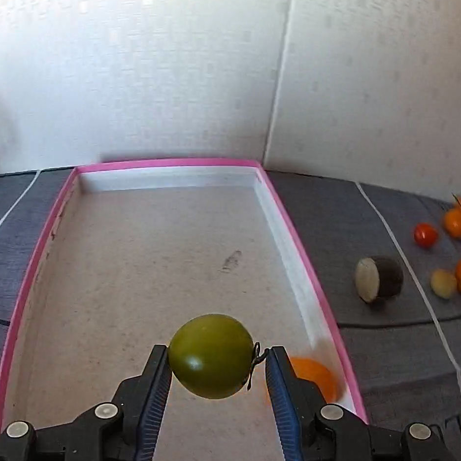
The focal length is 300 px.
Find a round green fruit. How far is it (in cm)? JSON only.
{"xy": [211, 357], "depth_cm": 10.1}
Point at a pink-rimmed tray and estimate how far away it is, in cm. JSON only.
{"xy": [171, 162], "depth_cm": 28.4}
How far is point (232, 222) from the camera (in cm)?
26.6
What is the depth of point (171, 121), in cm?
28.9
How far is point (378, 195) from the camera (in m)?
0.334
